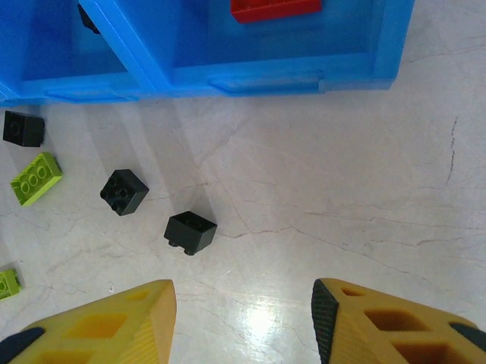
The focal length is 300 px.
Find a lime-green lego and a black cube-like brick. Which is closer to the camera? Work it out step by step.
Lime-green lego: at (42, 174), depth ≈ 32.2 cm
Black cube-like brick: at (124, 191), depth ≈ 27.1 cm
Depths: 27.1 < 32.2
Closer to the camera: black cube-like brick
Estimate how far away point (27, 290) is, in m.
0.357
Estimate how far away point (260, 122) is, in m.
0.244
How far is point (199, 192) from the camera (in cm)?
26.9
